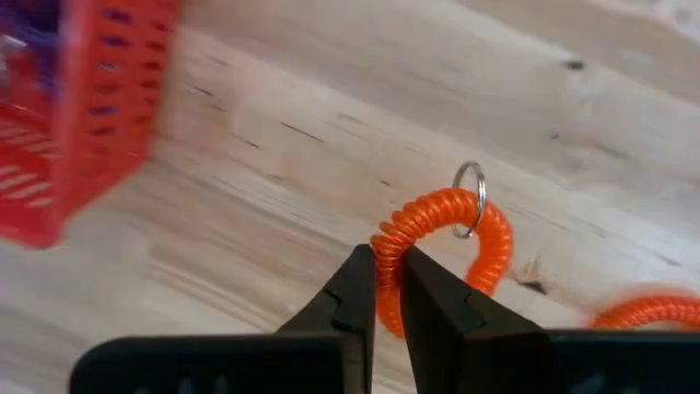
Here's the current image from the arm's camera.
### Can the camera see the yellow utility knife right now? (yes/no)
no

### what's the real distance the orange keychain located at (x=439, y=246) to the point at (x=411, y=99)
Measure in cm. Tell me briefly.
About 6.6 cm apart.

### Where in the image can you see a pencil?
I'd need a view that shows the pencil, and this one doesn't.

